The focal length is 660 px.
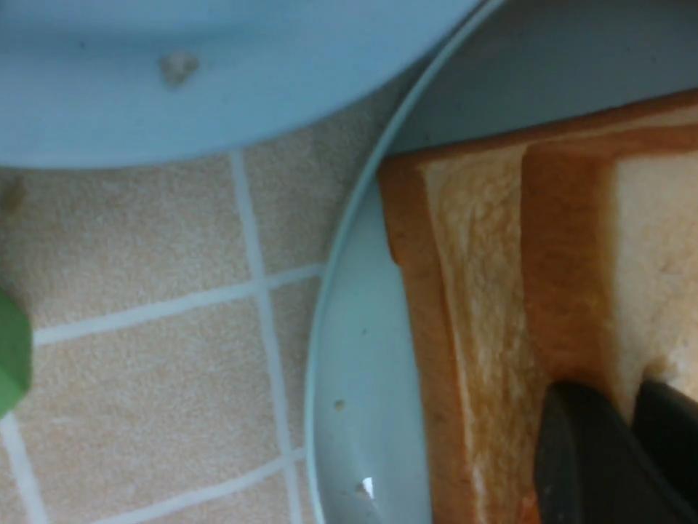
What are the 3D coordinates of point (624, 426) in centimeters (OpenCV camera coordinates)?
(4.1, 2.5, 9.8)

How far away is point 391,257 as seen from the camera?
140 mm

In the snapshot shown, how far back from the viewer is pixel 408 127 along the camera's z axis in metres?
0.135

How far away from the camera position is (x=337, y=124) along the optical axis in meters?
0.136

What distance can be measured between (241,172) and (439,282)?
44mm

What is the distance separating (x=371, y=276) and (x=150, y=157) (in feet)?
0.184

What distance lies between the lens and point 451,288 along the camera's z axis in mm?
121

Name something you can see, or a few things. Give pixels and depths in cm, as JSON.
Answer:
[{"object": "toast slice", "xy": [472, 290], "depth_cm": 12.2}]

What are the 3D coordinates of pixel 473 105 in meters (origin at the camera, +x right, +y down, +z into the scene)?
(0.027, -0.034, 0.143)

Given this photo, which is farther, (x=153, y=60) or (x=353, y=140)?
(x=353, y=140)

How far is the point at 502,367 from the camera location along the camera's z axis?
0.125 meters

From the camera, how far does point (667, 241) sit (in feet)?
0.346

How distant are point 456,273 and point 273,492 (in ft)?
0.214

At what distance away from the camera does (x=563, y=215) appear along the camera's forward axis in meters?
0.106

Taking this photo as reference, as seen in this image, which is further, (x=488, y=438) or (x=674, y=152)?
(x=488, y=438)

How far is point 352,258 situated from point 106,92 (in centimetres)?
5.7

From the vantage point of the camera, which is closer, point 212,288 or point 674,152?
point 674,152

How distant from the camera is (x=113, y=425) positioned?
12.7cm
